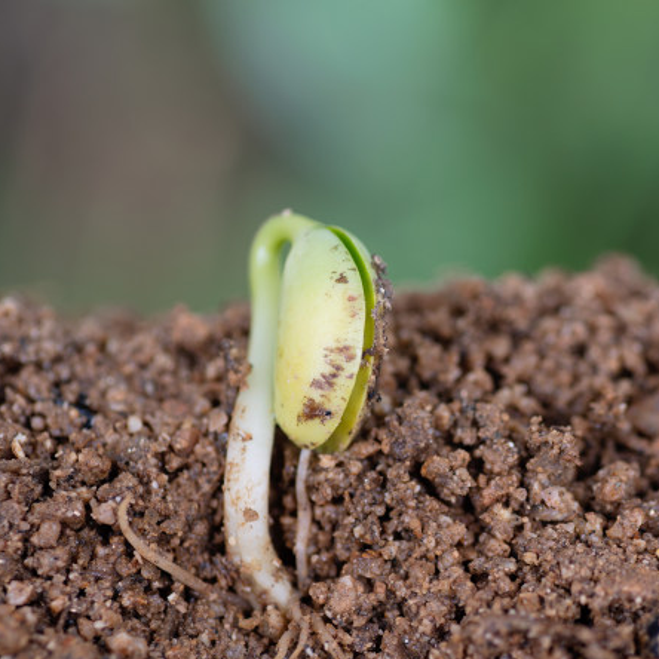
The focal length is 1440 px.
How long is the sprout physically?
1 in.

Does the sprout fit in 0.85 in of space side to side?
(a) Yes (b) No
a

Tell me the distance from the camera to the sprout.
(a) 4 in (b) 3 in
a

